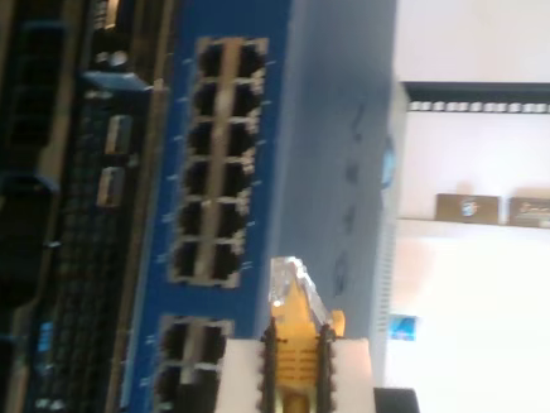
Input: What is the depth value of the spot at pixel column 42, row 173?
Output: 0.28 m.
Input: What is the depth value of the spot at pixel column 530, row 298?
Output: 2.47 m.
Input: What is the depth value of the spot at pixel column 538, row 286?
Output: 2.47 m.
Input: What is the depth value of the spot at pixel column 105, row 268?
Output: 0.27 m.
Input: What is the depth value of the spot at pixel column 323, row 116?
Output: 0.33 m.
